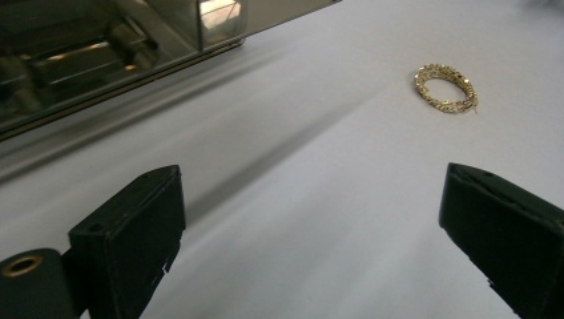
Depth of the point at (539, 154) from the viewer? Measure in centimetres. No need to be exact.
The depth is 19 cm.
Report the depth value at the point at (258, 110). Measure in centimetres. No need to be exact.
Its depth is about 18 cm.
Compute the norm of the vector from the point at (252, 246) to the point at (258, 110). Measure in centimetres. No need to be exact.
Estimated: 9 cm.
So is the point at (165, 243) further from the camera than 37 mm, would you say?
Yes
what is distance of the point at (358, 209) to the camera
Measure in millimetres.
Its depth is about 149 mm.
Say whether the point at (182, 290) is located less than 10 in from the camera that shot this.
Yes
